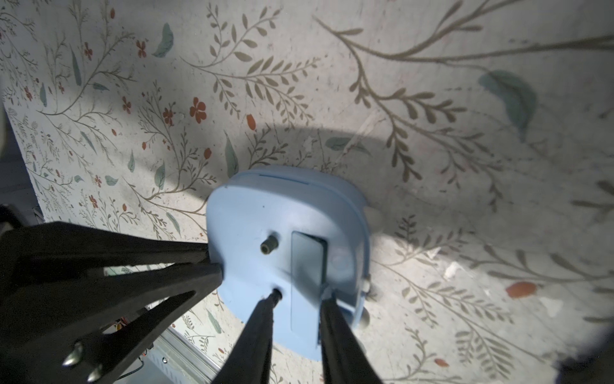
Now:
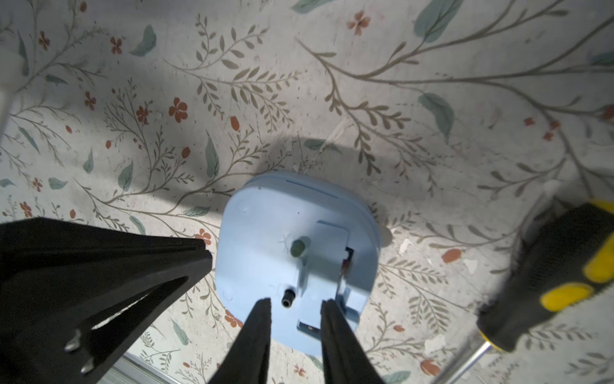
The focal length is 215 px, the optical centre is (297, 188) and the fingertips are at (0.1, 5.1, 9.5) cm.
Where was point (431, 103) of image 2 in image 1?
[499, 85]
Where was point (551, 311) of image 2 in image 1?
out of view
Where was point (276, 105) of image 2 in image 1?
[292, 99]
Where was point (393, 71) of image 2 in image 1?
[441, 44]
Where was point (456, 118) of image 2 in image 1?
[540, 104]
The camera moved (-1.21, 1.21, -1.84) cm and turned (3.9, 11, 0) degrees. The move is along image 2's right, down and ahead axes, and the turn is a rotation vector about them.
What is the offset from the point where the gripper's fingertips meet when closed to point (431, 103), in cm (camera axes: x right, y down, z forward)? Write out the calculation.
In image 1: (499, 85)
Lens distortion: small, but non-square pixels can throw off triangulation
Estimated depth ~ 11.7 cm
Right of the camera ~ 7.3 cm
Down from the camera ~ -4.3 cm
From the fingertips = (right, down, depth) - fingertips = (7.3, -4.3, 11.7) - (0.1, 5.1, 9.5) = (7.2, -9.4, 2.2) cm
Would the fingertips close on that exact spot? no
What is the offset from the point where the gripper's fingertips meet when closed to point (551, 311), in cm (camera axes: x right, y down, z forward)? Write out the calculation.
In image 1: out of view, so can't triangulate
Estimated depth ~ 10.5 cm
Right of the camera ~ 12.4 cm
Down from the camera ~ 5.6 cm
From the fingertips = (right, down, depth) - fingertips = (12.4, 5.6, 10.5) - (0.1, 5.1, 9.5) = (12.3, 0.5, 1.0) cm
Would the fingertips close on that exact spot? no
